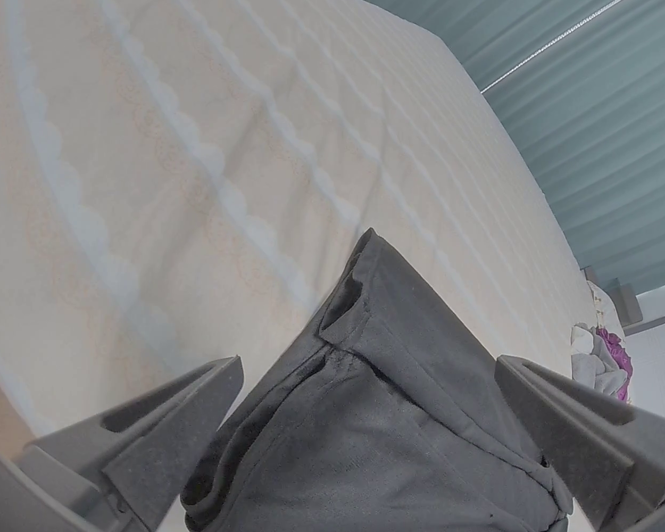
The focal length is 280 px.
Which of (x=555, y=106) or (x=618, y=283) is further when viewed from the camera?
(x=618, y=283)

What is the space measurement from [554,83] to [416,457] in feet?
5.50

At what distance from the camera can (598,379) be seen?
1.420ft

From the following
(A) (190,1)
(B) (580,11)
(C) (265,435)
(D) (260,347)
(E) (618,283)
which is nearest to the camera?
(C) (265,435)

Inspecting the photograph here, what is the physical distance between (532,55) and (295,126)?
5.128 feet

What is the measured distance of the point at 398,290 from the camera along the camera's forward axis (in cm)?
21.1

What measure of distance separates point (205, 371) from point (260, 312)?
0.07m

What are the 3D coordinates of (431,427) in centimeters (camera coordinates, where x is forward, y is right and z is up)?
(18.9, 7.2, -12.6)

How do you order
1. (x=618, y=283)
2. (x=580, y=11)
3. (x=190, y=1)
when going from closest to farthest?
(x=190, y=1) → (x=580, y=11) → (x=618, y=283)

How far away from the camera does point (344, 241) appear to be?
8.05 inches

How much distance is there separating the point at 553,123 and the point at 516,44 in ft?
1.54

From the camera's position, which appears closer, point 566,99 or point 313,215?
point 313,215

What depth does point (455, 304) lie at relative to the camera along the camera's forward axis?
0.27m

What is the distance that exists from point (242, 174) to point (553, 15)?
1695mm

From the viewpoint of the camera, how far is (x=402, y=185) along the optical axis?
276 millimetres

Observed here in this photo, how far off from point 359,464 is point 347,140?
25.4cm

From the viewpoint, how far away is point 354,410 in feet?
0.51

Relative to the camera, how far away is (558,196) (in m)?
1.25

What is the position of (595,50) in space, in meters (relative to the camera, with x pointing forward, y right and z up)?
(0.705, 1.256, 1.020)

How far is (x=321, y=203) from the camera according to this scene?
0.664 feet

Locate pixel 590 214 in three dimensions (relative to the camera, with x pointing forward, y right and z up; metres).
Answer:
(1.177, 1.504, 0.260)

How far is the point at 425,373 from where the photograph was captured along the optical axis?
193mm

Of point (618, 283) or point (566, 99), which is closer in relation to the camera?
point (566, 99)
